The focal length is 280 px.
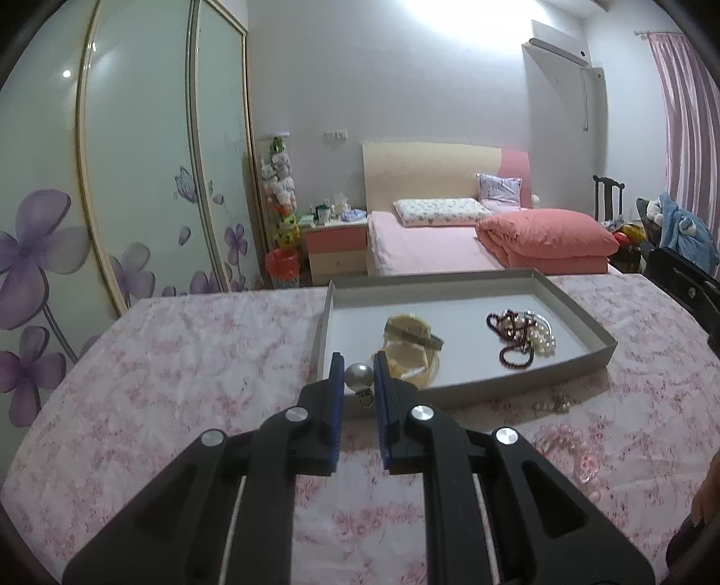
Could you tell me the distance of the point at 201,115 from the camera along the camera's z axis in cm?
110.9

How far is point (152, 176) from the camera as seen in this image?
83.9 centimetres

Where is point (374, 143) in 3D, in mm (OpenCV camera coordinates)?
(113, -1135, 1880)

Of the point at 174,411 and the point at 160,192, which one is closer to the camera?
the point at 174,411

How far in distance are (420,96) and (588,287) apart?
204.6cm

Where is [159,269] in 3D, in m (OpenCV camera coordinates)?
(-0.836, -0.100, 0.936)

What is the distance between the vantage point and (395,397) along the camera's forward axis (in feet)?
0.275

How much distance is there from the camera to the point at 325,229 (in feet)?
6.178

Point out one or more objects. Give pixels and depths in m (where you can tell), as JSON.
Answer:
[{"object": "dark bead bracelet", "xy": [513, 342]}, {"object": "grey tray", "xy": [580, 311], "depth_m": 0.270}, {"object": "flowered tablecloth", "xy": [179, 360], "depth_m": 0.285}, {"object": "white pearl string", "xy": [542, 340]}, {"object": "yellowish bangle", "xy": [411, 356]}]

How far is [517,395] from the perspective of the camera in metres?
0.214

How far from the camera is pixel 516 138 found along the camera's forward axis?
1.842 m

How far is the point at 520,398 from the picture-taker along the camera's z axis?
21.2cm

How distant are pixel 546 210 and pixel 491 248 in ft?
1.292

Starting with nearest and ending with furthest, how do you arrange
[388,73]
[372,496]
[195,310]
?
1. [372,496]
2. [195,310]
3. [388,73]

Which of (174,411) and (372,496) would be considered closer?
(372,496)

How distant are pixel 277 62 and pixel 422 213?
1.693 m

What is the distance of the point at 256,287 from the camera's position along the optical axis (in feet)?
6.614

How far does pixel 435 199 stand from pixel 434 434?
84.24 inches
